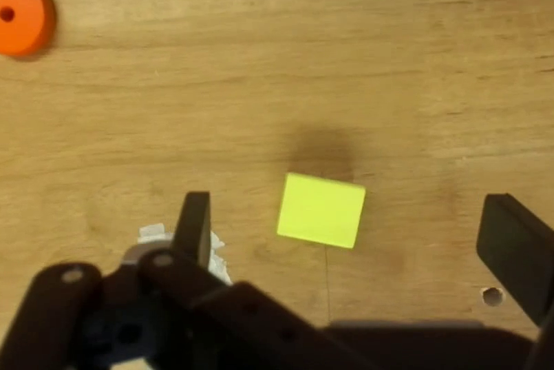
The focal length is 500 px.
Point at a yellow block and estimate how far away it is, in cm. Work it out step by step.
Location: (321, 210)
Opposite edges: (281, 202), (360, 218)
Apparent size = √((360 - 281)² + (218 - 202)²) = 81 px
Real size ≈ 3.5 cm
Distance = focal length · real size / apparent size = 500 · 3.5 / 81 = 21.6 cm
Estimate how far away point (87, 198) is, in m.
0.256
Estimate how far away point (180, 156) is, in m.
0.250
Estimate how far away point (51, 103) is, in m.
0.251
